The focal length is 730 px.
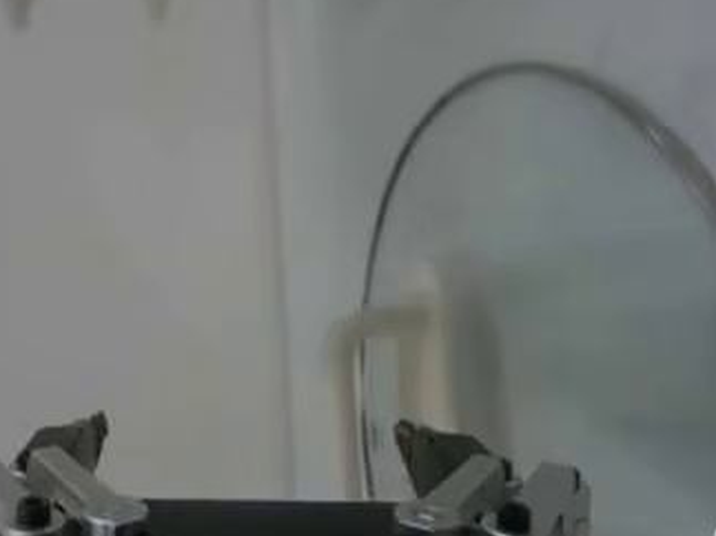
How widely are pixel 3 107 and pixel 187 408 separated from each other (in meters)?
0.312

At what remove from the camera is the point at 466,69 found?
325 millimetres

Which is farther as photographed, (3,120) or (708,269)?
(3,120)

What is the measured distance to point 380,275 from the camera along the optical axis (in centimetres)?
42.8

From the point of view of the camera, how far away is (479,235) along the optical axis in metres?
0.322

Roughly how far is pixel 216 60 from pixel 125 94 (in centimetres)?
9.3

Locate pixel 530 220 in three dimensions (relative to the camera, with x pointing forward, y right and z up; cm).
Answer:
(28.8, 6.3, 1.8)

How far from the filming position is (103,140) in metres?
0.627

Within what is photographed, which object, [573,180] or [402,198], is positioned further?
[402,198]

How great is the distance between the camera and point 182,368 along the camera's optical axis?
2.044 feet

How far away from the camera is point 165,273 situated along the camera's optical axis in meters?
0.630

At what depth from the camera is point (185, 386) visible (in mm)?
622

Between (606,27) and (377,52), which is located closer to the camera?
(606,27)

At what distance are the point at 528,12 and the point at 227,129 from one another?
0.430 meters

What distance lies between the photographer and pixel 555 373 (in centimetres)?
27.8

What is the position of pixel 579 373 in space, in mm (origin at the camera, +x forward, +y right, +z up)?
(267, 74, -36)

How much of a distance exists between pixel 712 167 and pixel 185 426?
0.499 metres
